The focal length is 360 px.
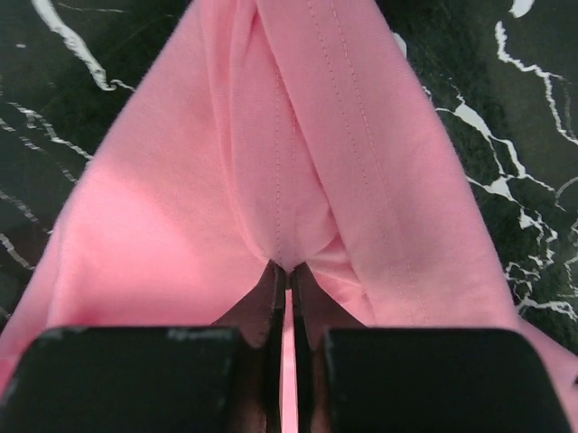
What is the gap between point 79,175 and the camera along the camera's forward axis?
15.7cm

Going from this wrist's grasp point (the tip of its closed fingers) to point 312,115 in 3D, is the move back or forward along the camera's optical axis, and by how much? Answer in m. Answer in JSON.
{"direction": "back", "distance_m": 0.022}

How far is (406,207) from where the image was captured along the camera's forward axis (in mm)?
133

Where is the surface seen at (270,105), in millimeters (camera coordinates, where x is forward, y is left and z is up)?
(128, 8, 42)

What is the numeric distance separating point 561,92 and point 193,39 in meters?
0.13

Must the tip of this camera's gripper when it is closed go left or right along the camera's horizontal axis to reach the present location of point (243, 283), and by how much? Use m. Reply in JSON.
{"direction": "left", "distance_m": 0.022}

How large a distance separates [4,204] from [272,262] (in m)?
0.14

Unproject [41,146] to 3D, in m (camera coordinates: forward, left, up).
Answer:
(0.153, 0.110, 0.032)

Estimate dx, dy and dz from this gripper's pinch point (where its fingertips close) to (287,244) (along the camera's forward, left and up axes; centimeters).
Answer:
(-0.5, 0.0, 0.9)

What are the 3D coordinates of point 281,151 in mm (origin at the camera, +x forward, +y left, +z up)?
(134, 4, 26)

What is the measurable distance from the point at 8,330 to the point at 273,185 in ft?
0.57

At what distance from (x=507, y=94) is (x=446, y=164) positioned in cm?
3.3

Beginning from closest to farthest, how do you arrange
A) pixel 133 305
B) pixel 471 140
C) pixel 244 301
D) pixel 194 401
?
pixel 194 401
pixel 244 301
pixel 471 140
pixel 133 305

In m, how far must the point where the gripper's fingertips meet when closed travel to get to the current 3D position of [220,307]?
0.05

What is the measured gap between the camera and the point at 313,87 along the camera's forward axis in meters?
0.12

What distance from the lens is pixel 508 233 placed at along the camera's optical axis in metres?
0.15

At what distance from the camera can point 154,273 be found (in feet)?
0.55

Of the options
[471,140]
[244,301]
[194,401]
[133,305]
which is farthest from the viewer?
[133,305]

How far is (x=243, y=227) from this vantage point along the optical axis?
0.15 m

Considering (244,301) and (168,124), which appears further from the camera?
(168,124)

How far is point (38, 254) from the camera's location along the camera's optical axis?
18.1cm

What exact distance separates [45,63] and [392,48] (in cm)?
13.1

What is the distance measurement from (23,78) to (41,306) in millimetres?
113

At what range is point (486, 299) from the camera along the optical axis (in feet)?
0.45

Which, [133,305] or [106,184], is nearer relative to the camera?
[106,184]

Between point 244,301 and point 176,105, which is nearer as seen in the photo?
point 244,301

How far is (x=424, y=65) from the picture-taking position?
0.12m
